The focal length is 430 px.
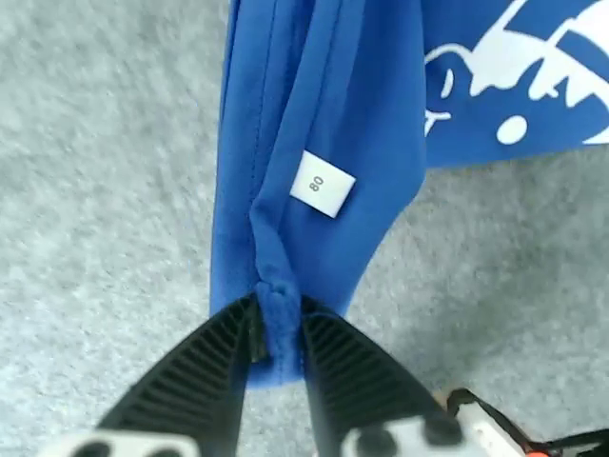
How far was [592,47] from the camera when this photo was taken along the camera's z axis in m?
0.159

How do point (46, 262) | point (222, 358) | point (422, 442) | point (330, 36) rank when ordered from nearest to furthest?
point (422, 442) < point (222, 358) < point (330, 36) < point (46, 262)

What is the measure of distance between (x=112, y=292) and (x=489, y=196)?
7.19 inches

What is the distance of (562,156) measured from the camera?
0.182 meters

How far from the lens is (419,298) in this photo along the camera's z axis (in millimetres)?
221

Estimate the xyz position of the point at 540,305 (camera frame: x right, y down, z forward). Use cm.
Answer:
(12.7, 4.2, 22.6)

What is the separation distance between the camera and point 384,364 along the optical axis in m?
0.096

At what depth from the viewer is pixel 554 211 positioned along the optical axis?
7.74 inches

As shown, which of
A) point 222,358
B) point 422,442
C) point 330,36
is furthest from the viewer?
point 330,36

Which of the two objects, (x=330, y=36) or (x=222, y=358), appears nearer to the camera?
(x=222, y=358)

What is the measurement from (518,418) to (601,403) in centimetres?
5.4

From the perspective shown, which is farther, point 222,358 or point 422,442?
point 222,358

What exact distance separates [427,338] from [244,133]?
0.155m

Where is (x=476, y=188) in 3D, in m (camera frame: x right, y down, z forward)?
(0.078, -0.016, 0.189)

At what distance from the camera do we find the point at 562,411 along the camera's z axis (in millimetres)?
278

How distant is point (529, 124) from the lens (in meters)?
0.173

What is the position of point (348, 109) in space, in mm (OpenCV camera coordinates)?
(18, -40, 148)

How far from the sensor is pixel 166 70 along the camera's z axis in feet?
0.526

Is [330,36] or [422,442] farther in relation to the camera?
[330,36]

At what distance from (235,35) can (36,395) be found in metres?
0.231

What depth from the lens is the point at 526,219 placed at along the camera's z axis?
0.649 feet

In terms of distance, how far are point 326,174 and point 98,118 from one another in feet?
0.299

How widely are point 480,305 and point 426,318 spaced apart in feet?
0.091
